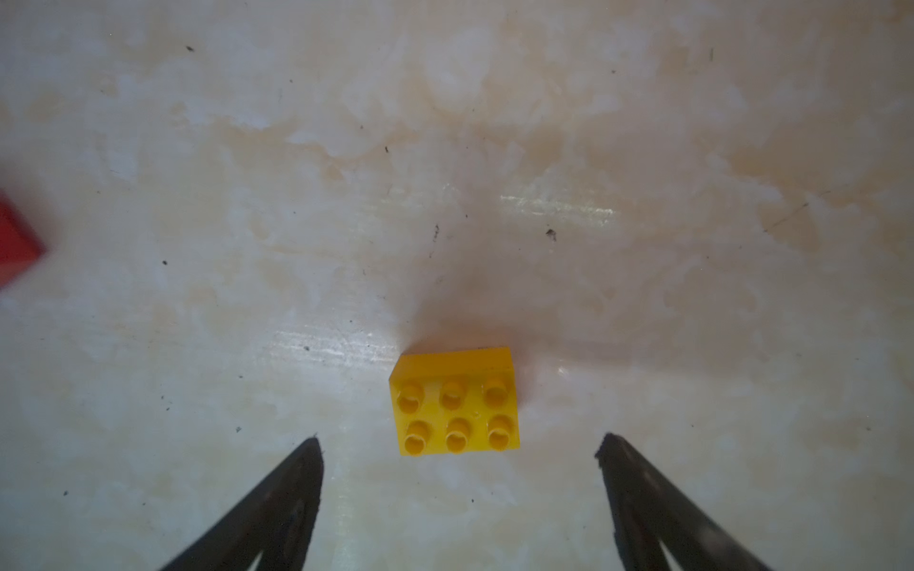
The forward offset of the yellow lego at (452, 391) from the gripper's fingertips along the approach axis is 25 millimetres.
